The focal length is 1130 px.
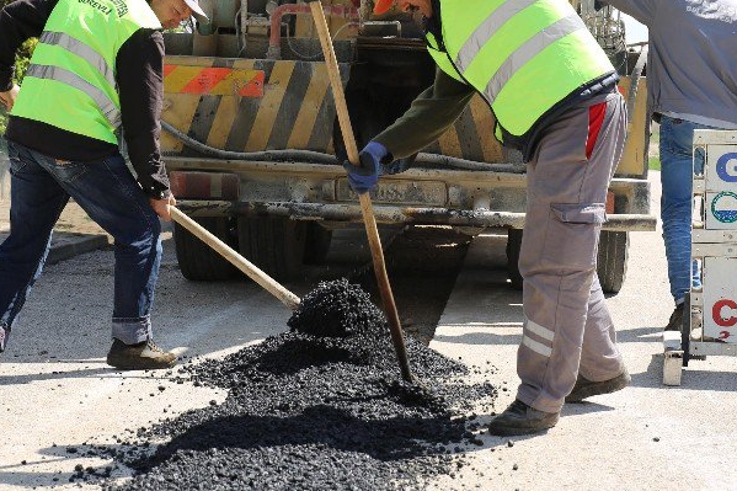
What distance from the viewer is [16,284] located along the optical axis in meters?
5.19

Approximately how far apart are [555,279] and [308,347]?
53.5 inches

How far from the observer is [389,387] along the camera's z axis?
476 centimetres

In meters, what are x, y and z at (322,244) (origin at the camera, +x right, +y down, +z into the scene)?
(-0.34, -0.01, 8.59)

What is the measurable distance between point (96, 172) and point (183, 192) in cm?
170

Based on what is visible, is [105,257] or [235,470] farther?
[105,257]

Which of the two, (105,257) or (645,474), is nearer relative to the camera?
(645,474)

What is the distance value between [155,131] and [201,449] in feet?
5.66

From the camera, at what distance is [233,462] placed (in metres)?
3.66

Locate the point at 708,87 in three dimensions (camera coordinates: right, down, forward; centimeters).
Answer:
(187, -87, 615)

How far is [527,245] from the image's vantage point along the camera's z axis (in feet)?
14.3

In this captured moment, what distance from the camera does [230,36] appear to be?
7.37 meters

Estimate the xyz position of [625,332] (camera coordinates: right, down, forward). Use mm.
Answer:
(1469, 499, 6438)

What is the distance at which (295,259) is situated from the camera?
7.73 meters

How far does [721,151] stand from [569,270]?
1.44m

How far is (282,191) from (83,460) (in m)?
3.13

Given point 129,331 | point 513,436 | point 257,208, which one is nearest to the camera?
point 513,436

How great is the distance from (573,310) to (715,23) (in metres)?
2.56

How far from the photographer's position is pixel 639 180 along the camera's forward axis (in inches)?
263

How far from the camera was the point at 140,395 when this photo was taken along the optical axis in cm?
478

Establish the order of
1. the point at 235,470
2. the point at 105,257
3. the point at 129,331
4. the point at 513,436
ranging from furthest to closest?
the point at 105,257 > the point at 129,331 > the point at 513,436 > the point at 235,470

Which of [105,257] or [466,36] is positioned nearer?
[466,36]

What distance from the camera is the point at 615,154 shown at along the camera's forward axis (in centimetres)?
440
